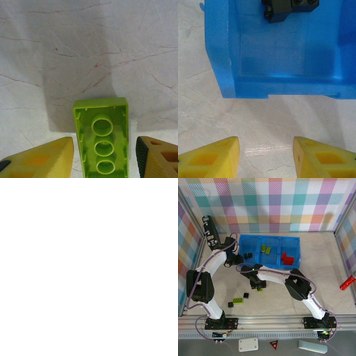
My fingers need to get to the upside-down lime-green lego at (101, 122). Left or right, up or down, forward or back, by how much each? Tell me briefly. It needs 2 millimeters to the left, 14 millimeters up and 5 millimeters forward.
